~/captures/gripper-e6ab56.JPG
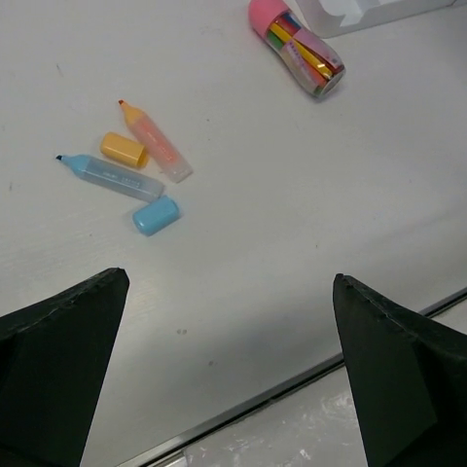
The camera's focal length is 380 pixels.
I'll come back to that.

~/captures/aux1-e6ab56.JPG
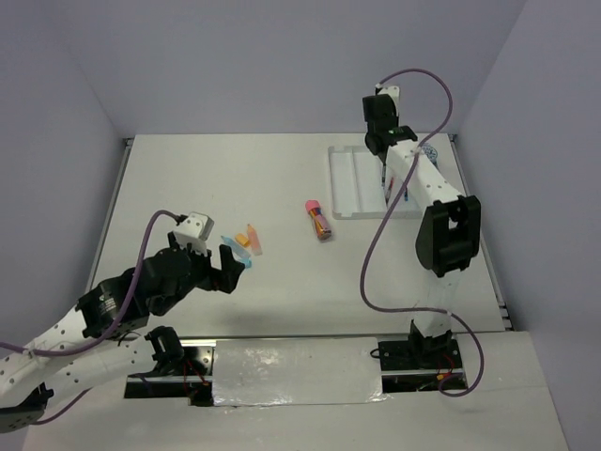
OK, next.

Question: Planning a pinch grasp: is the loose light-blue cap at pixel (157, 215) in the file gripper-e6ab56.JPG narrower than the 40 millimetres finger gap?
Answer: yes

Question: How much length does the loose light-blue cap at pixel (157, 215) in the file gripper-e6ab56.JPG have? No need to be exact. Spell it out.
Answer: forty-three millimetres

